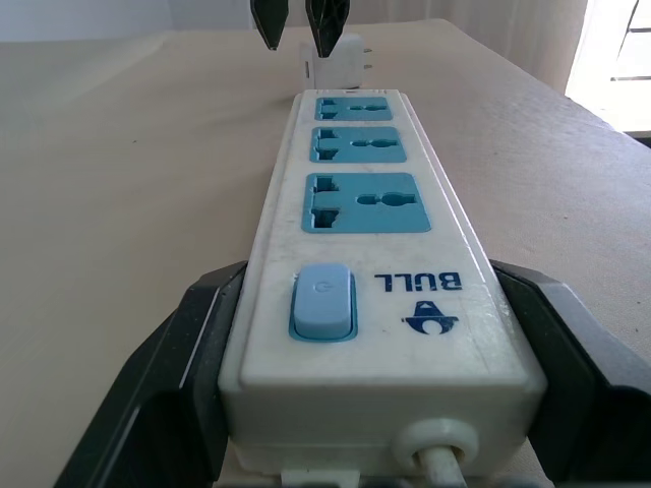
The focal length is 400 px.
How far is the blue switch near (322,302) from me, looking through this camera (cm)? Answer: 7.7 centimetres.
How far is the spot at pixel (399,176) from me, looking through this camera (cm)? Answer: 13.1 centimetres.
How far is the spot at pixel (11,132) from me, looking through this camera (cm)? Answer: 28.4 centimetres.
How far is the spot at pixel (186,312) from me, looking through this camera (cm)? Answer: 7.4 centimetres.
